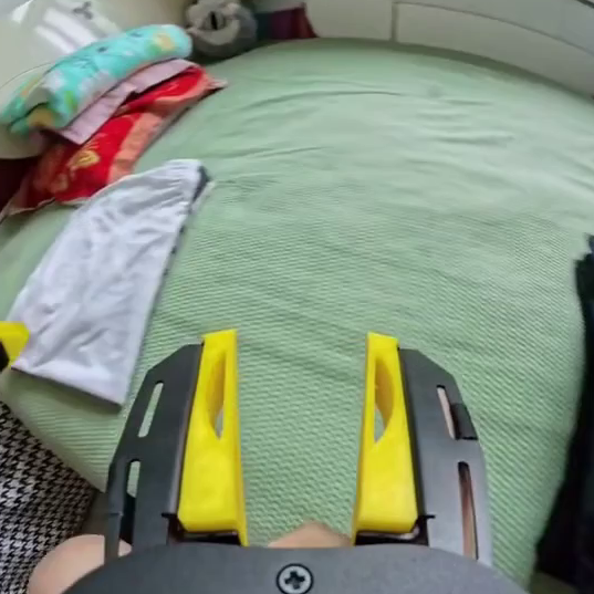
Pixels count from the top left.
[INFO] 3D distance between point (392, 94) and point (238, 87): 19.2 inches
[INFO] point (571, 418) vs point (392, 94) farther: point (392, 94)
[INFO] larger camera distance point (275, 145) or point (341, 516): point (275, 145)
[INFO] point (395, 121) z distance from camera: 24.5 inches
[INFO] camera range to point (71, 195): 25.7 inches
[INFO] depth at point (238, 87): 35.2 inches
[INFO] point (71, 195) → point (571, 418) length: 41.0 inches
